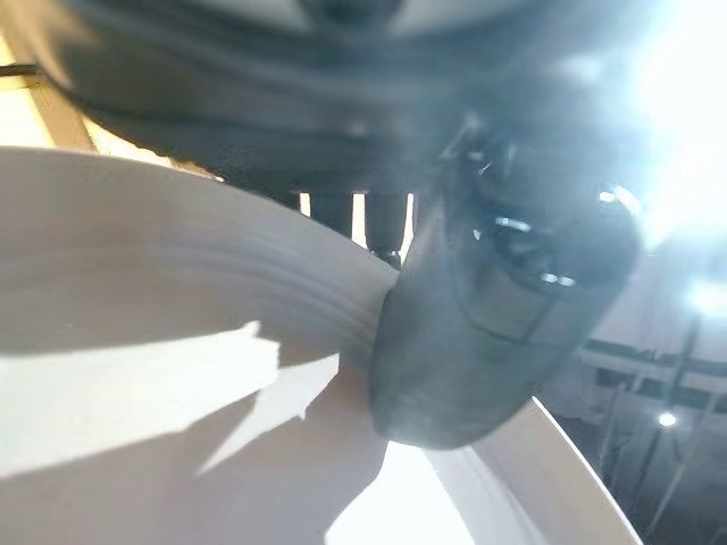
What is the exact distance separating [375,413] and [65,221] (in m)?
0.082

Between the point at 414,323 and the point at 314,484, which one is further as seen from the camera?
the point at 314,484

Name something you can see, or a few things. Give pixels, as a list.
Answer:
- white plate (172, 285)

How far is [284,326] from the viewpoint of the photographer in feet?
0.339

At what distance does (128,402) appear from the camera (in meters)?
0.091

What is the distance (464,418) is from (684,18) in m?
0.074

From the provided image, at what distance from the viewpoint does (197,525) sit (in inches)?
3.17

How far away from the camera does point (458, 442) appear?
76 millimetres

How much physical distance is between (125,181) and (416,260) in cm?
7.0

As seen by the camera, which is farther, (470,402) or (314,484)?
(314,484)

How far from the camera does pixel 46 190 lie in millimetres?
73

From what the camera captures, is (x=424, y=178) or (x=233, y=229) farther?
(x=233, y=229)

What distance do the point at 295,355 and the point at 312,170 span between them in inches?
2.13

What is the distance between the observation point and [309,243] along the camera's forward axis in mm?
95

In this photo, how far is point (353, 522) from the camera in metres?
0.087

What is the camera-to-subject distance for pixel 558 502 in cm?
10.2

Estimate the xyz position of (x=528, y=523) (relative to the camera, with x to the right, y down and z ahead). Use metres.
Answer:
(0.046, 0.071, 0.104)

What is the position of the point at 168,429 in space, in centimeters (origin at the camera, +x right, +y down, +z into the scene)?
(-5.7, 3.9, 9.5)
